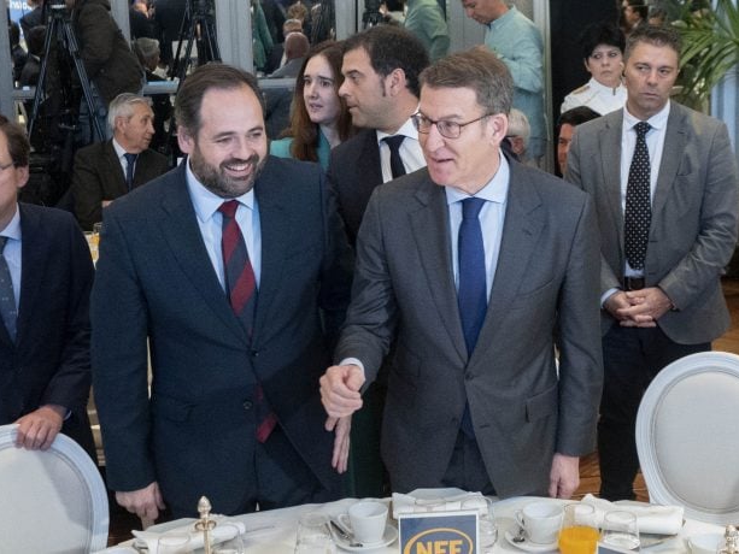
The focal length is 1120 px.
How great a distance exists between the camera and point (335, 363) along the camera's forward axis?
2384mm

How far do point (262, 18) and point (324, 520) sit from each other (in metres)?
5.39

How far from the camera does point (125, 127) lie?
5.95 meters

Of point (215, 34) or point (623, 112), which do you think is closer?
point (623, 112)

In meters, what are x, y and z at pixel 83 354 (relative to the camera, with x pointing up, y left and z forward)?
(-0.19, 0.71, 2.76)

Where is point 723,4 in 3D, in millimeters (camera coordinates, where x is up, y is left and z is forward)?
(1650, -2142, 6795)

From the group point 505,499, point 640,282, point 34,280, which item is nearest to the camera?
point 505,499

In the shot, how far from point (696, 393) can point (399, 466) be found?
70cm

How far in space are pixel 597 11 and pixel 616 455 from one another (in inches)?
163

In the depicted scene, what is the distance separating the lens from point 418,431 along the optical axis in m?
2.44

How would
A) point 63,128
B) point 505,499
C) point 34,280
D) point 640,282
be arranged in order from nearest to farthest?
point 505,499 < point 34,280 < point 640,282 < point 63,128

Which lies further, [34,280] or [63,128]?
[63,128]

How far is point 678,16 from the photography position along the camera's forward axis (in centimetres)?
678

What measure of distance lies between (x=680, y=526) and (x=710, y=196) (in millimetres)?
1611

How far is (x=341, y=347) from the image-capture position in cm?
238

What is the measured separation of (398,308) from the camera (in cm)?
249

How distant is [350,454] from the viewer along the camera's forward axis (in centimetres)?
330

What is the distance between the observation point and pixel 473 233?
239 centimetres

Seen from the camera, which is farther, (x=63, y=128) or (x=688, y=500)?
(x=63, y=128)

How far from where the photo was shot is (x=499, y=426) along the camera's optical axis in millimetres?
2385

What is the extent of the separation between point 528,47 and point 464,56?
11.2 ft

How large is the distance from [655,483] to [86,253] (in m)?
1.50

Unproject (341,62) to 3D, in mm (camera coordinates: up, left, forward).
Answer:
(672, 87, 3497)
